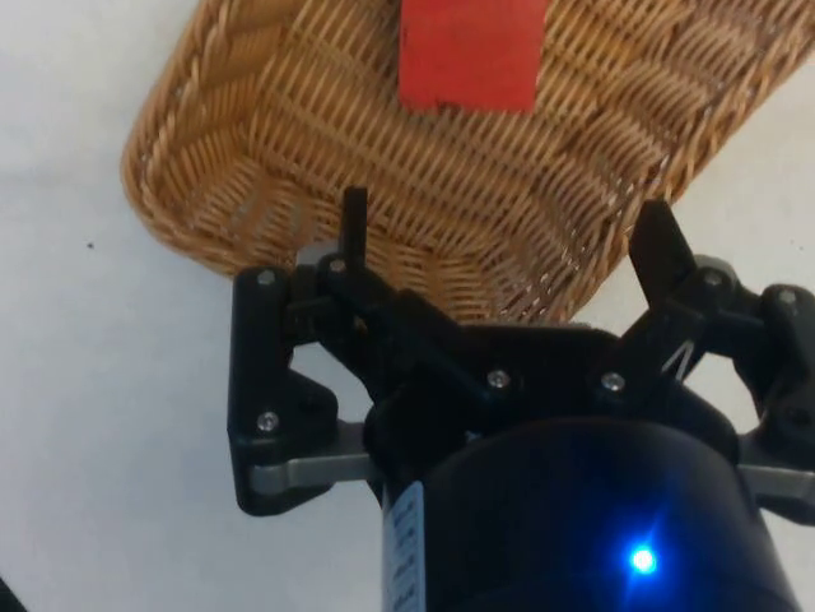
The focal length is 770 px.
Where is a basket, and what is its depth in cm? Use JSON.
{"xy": [502, 216], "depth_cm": 36.0}
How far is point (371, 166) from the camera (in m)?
0.34
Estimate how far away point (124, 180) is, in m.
0.30
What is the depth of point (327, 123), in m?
0.33
